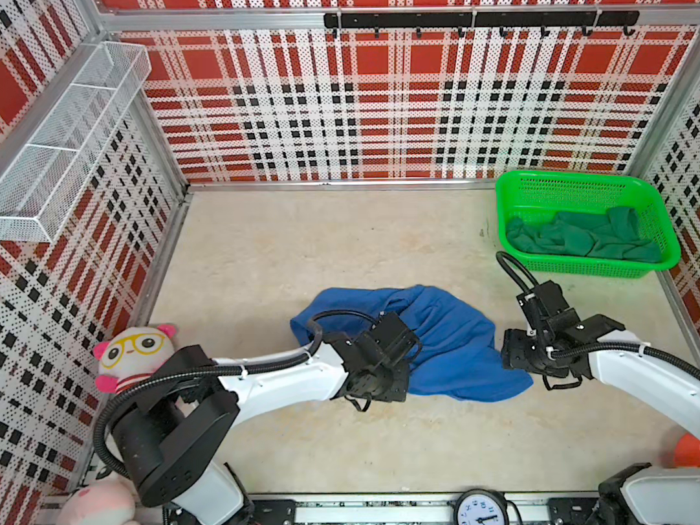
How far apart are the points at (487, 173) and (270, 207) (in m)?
0.579
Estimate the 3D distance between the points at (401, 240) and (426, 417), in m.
0.414
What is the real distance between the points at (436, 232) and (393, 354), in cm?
49.7
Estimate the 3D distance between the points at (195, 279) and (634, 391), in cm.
87.8
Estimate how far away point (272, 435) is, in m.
0.845
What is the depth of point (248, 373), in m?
0.486
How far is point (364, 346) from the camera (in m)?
0.692
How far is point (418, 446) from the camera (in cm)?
84.0
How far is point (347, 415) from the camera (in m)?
0.866
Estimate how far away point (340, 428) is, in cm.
85.5
